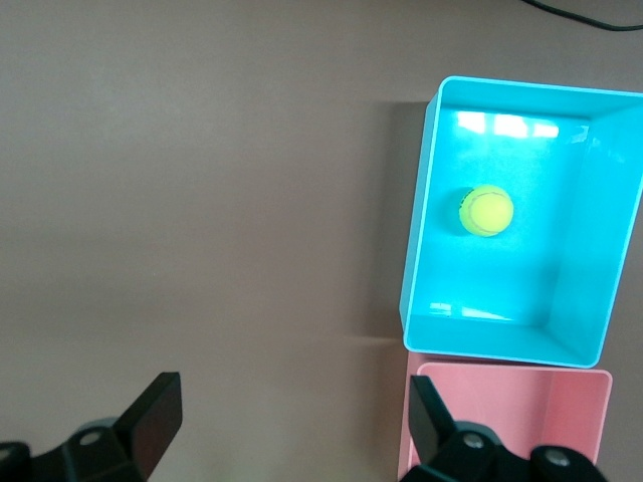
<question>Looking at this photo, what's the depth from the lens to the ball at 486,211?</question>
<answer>48.0 cm</answer>
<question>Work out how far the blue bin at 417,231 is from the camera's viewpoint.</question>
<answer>47.6 cm</answer>
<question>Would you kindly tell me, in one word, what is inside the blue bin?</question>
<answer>Ball</answer>
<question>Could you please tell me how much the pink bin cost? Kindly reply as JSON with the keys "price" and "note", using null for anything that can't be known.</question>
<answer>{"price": null, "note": "The price of the pink bin can't be told from the photo."}</answer>
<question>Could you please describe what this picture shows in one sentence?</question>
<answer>A yellow-green tennis ball sits in a bright blue bin next to a pink bin on a plain greyish surface, with black gripper fingers visible at the bottom of the view.</answer>
